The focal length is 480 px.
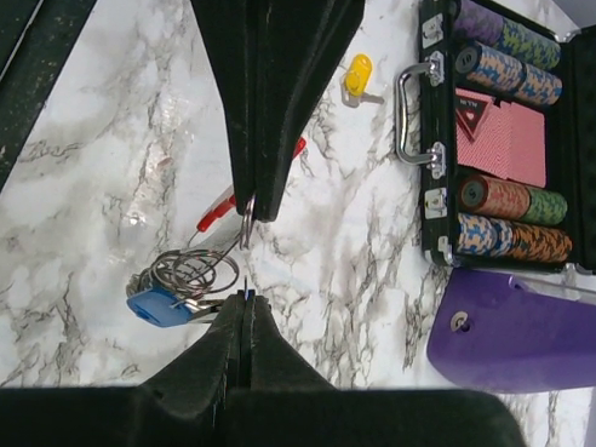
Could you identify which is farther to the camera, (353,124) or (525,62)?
(525,62)

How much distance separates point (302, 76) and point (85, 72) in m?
0.275

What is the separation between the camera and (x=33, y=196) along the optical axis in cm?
30.7

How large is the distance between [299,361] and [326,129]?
0.373 metres

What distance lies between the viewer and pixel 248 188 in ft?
0.473

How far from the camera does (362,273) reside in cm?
44.9

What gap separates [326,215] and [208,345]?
33.9 centimetres

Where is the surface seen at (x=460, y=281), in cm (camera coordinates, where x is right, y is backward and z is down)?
(16.6, -49.6, 6.0)

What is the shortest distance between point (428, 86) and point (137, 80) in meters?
0.294

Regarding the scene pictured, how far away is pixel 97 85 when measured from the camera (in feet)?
1.113

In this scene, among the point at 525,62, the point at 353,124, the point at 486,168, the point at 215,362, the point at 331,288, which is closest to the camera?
the point at 215,362

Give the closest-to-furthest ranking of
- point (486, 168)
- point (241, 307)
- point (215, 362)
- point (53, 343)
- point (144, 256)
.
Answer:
point (215, 362) → point (241, 307) → point (53, 343) → point (144, 256) → point (486, 168)

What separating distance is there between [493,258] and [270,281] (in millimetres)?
248

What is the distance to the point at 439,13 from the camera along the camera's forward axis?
19.70 inches

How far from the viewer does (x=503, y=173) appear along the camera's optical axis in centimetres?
52.0

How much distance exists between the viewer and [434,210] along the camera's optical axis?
1.552 feet

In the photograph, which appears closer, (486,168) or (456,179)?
(456,179)

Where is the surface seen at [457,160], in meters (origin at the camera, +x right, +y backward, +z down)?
(0.162, -0.500, -0.064)

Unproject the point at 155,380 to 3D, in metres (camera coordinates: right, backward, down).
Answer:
(-0.025, -0.081, 0.028)

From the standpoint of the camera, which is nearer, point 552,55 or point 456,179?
point 456,179

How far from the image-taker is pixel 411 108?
20.07 inches

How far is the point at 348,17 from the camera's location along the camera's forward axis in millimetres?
157

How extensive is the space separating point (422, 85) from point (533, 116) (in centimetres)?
16.5
